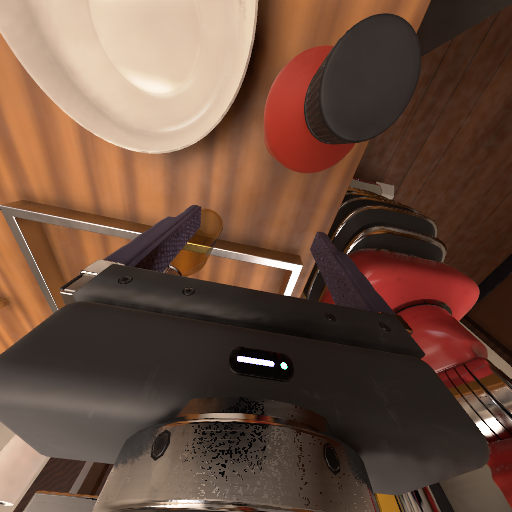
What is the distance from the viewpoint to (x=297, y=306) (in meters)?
0.077

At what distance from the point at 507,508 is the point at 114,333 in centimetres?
201.3

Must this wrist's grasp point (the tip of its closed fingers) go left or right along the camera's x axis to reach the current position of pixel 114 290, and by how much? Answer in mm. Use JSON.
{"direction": "left", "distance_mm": 53}

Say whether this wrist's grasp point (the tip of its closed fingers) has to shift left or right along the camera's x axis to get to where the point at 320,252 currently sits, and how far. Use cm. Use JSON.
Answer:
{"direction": "right", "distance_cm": 6.2}

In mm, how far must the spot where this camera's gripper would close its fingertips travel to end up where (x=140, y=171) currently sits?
189

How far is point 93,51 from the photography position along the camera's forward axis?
0.613 ft

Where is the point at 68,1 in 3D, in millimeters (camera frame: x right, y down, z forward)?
(-174, -236, 170)

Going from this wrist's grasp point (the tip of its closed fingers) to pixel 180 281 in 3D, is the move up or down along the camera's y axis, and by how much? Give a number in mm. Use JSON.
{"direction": "down", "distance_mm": 41}

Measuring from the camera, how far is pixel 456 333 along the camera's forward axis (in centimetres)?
37.2

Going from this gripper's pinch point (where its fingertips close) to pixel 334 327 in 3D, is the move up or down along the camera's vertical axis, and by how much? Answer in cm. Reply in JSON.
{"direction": "down", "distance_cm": 5.8}

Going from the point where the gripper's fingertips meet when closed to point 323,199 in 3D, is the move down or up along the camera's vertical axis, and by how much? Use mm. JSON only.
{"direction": "up", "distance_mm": 51}

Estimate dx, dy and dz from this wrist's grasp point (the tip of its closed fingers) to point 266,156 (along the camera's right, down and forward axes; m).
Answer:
(0.011, -0.099, 0.032)

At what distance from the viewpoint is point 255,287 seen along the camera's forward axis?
348mm

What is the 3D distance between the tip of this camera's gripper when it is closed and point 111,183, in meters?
0.228

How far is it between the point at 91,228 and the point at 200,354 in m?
0.316

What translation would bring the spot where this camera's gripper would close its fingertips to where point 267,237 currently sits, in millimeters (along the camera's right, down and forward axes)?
(16, 1, 89)

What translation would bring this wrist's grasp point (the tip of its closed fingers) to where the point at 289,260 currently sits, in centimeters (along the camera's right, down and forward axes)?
(5.0, 3.7, 8.2)

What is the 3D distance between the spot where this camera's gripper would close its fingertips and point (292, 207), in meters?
0.091

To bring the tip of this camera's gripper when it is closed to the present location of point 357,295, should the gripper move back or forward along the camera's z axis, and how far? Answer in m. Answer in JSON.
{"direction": "back", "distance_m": 0.091}

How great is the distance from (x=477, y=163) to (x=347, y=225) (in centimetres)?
109.6
